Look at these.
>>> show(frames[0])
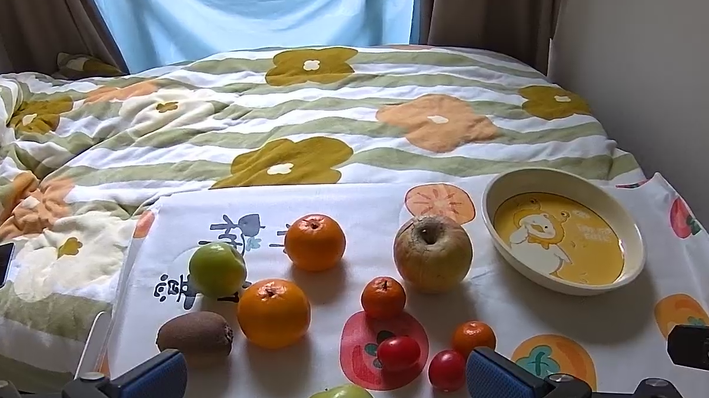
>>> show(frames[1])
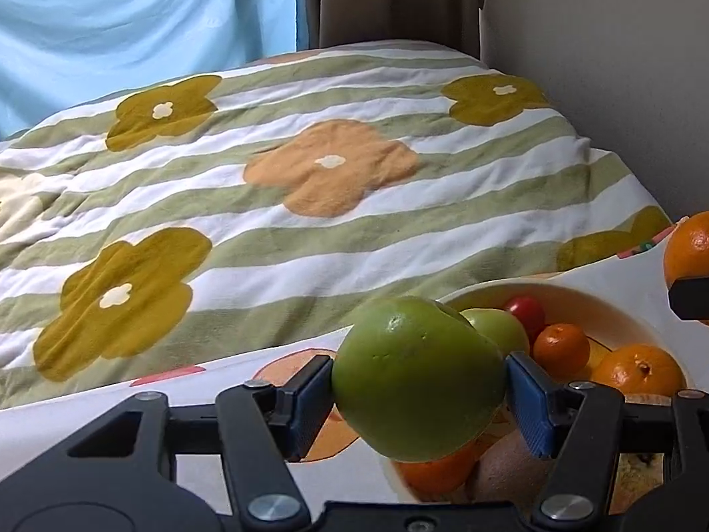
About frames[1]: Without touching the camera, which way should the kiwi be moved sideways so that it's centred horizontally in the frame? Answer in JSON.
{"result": "left"}
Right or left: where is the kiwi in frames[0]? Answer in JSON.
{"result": "left"}
